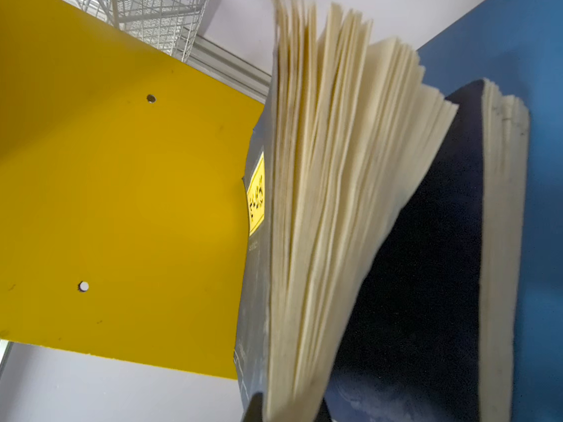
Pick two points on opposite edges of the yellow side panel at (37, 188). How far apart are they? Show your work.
True size ≈ 20.4 cm
Endpoints: (11, 340), (70, 5)
Size in pixels = √((70 - 11)² + (340 - 5)²) = 340 px
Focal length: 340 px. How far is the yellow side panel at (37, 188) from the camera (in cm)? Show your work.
Distance = focal length × true size / size in pixels = 340 × 20.4 / 340 = 20.4 cm
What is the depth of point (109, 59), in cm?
23.5
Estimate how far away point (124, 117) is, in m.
0.234
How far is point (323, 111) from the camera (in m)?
0.083
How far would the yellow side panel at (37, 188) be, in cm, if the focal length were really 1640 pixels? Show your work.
Distance = focal length × true size / size in pixels = 1640 × 20.4 / 340 = 98.4 cm
